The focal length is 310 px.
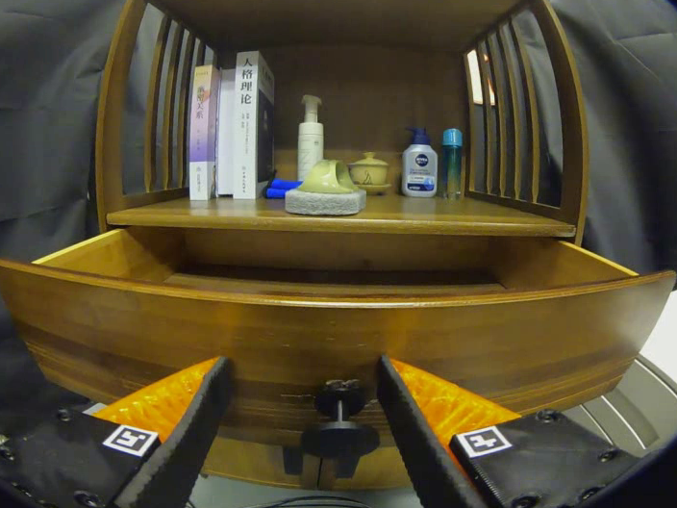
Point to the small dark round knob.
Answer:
[340, 419]

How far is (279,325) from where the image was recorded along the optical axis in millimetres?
142

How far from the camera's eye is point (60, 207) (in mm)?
607

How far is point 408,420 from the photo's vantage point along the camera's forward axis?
0.10 meters

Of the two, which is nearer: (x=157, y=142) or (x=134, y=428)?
(x=134, y=428)

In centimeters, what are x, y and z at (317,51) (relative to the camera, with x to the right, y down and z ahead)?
(-3.2, -47.9, 52.3)

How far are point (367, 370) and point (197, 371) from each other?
0.08 m

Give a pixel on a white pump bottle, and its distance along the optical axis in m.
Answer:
(311, 134), 0.484 m

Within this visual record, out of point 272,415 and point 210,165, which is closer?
point 272,415

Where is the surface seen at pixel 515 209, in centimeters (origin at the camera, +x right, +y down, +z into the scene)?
(27.0, -7.3, 41.9)

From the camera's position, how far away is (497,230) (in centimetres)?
28.5

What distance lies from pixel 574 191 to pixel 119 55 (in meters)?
0.56

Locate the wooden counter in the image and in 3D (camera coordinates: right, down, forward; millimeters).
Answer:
(431, 216), at (95, -42, 310)

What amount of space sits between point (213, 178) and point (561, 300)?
0.46 metres

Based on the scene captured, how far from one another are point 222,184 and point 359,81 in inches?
14.56

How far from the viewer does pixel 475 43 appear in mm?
444

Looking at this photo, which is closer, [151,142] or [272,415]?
[272,415]

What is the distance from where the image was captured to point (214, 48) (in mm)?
476

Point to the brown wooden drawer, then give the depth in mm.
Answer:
[324,332], 143 mm

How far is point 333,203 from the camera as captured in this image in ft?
0.96

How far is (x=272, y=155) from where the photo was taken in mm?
561
